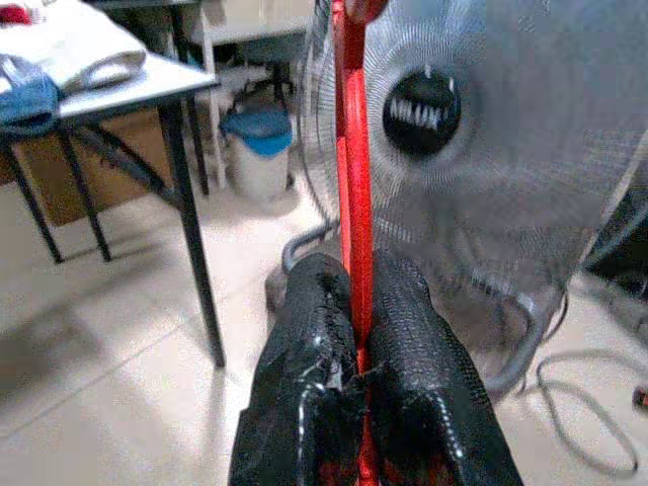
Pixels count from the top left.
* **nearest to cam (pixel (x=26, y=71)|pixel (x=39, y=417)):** Pixel (x=26, y=71)
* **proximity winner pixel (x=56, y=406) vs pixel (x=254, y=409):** Pixel (x=254, y=409)
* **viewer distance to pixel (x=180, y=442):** 85.3 centimeters
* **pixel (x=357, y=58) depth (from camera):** 6.7 centimeters
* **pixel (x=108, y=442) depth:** 84.7 centimeters
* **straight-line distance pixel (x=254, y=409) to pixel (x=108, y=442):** 98.4 centimeters
